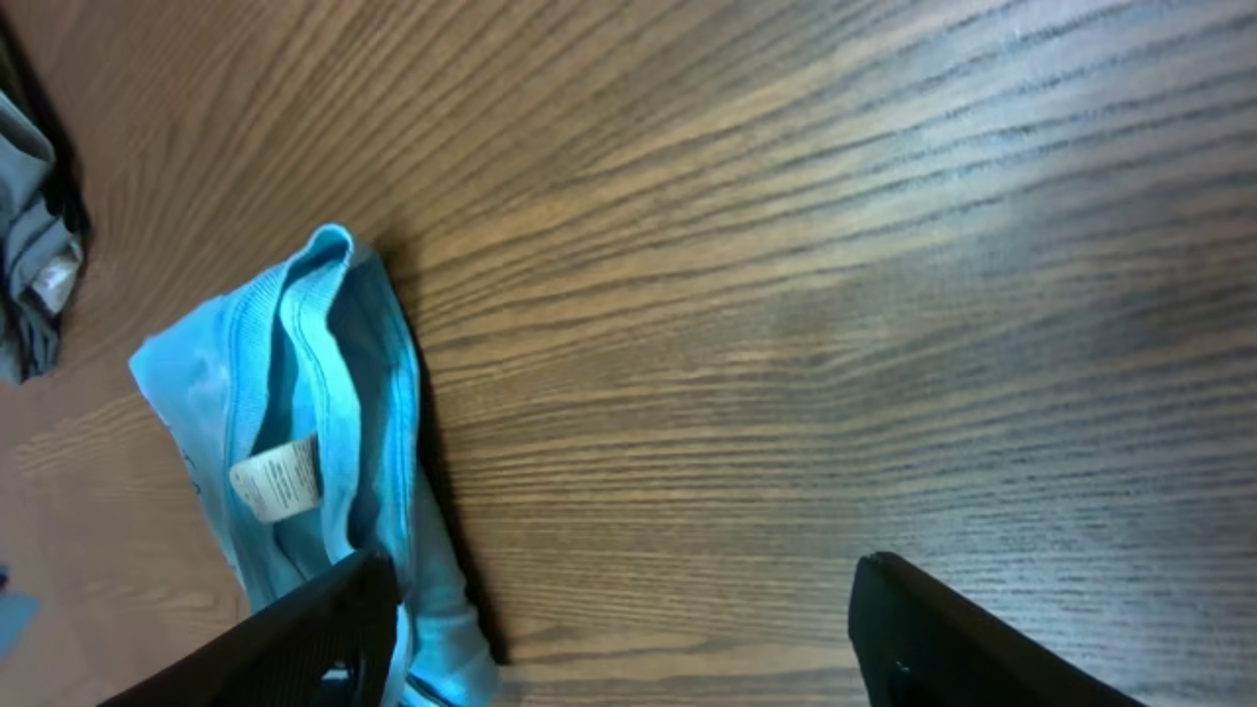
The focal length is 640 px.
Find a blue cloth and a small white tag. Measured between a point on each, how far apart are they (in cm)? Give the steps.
Blue cloth: pixel (281, 366), depth: about 25.3 cm
Small white tag: pixel (277, 474), depth: about 25.1 cm
Offset across the image: about 4.3 cm
Depth offset = 25.3 - 25.1 = 0.2 cm
Straight-line distance = sqrt(offset across the image^2 + depth offset^2) = sqrt(4.3^2 + 0.2^2) = 4.3 cm
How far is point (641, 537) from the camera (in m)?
0.227
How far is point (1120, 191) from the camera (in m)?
0.132
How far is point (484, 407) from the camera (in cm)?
25.6
